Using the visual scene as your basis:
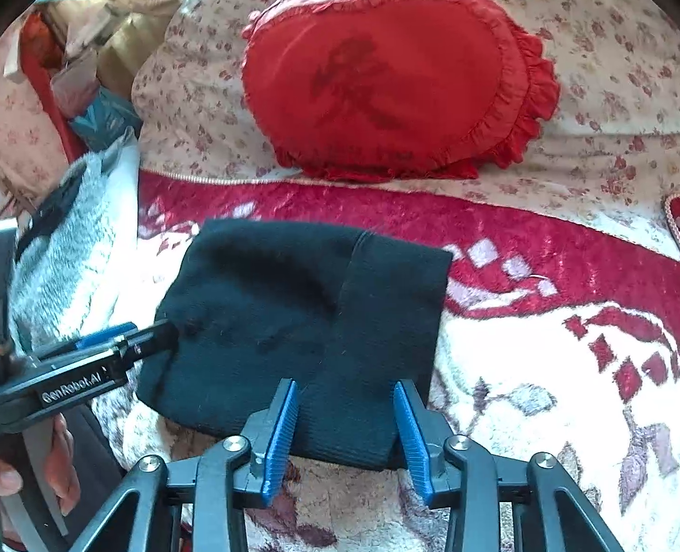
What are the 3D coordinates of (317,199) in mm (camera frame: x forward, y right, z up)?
(319, -25, 86)

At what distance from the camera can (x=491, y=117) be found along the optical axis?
0.271 metres

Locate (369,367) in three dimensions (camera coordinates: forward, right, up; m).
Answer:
(0.132, 0.014, -0.043)

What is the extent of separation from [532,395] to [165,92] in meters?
0.901

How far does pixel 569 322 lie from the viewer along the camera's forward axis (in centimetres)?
14.9

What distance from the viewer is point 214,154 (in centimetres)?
55.0

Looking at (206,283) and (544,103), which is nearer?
(206,283)

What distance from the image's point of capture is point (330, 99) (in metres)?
0.315

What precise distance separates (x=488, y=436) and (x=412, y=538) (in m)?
0.072

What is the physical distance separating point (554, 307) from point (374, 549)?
19.1 cm

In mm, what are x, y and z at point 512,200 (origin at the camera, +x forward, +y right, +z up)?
(284, 194, 92)

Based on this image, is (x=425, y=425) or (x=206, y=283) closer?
(x=425, y=425)

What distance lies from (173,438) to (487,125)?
450 mm

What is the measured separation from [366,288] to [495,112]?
28.2cm

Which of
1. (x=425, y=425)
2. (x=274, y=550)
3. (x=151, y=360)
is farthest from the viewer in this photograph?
(x=151, y=360)

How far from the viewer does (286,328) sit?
0.164 metres

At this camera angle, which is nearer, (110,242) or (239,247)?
(239,247)

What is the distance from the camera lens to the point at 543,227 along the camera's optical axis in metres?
0.206

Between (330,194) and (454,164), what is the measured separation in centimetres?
16.9

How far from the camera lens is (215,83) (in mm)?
493

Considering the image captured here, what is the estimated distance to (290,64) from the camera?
29.9 centimetres

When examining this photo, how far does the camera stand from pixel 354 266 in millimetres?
158

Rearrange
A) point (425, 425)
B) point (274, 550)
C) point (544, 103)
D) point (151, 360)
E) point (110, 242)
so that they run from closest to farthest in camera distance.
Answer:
point (425, 425) → point (274, 550) → point (151, 360) → point (544, 103) → point (110, 242)
